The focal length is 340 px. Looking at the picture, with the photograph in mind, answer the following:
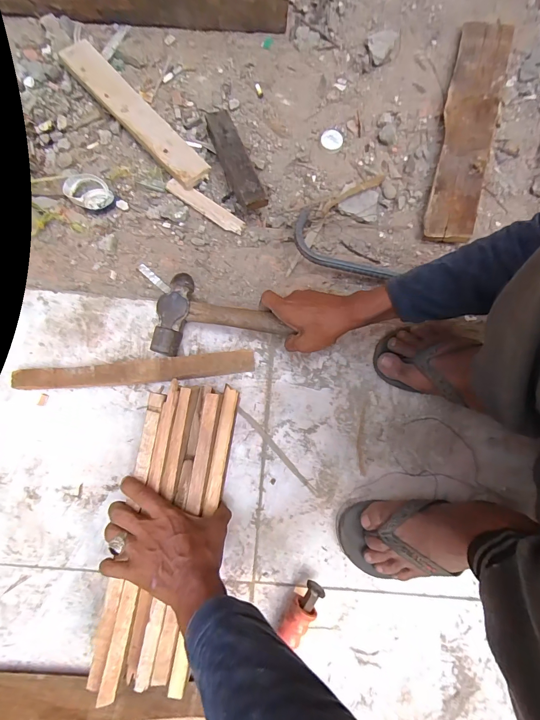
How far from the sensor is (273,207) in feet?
1.98

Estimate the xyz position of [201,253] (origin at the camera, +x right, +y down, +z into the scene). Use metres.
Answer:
(-0.115, -0.178, 0.564)

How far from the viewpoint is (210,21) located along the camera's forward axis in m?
0.64

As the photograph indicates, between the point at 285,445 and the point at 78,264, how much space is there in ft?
1.41

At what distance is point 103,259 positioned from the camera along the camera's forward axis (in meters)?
0.54

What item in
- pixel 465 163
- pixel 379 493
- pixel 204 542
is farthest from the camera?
pixel 465 163

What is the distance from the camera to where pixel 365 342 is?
0.51 m

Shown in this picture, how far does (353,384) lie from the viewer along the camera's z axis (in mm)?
501

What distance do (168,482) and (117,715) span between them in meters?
0.28

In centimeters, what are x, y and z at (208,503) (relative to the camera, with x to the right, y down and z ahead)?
(-8.0, 18.5, 43.7)

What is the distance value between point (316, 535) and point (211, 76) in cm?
82.5

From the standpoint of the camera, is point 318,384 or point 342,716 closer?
point 342,716

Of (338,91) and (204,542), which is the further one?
(338,91)

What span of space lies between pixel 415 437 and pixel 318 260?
29.8 cm

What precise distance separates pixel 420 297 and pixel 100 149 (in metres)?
0.62

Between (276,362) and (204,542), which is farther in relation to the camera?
(276,362)

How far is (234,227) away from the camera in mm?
580

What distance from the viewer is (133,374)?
475mm

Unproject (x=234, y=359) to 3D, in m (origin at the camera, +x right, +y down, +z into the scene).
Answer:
(-0.051, -0.001, 0.483)

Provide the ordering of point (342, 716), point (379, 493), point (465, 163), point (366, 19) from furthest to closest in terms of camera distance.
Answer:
point (366, 19) > point (465, 163) > point (379, 493) > point (342, 716)

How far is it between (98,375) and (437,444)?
0.49 metres

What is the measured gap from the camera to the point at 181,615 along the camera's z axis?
0.33 meters

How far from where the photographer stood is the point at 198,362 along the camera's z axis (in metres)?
0.48
